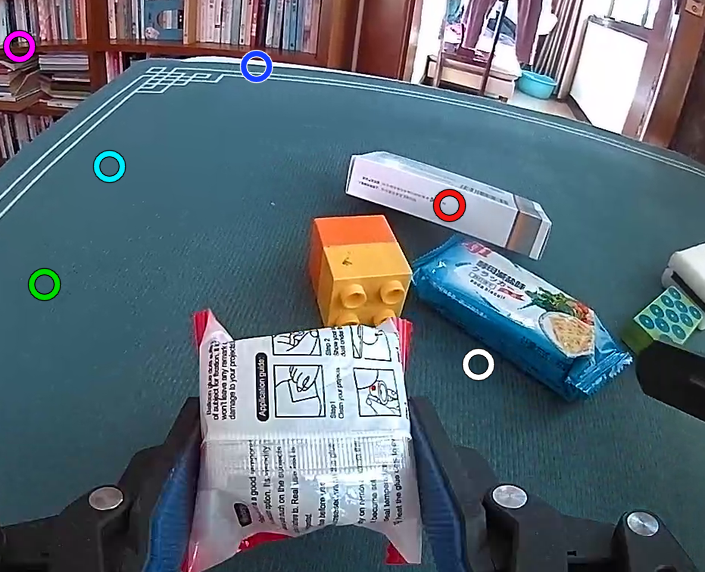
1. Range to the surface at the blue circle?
17.2 in
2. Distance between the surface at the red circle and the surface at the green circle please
7.7 in
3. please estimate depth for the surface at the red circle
8.5 in
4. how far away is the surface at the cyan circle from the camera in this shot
10.6 in
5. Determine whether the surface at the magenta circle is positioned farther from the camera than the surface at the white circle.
yes
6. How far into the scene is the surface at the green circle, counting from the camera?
7.3 in
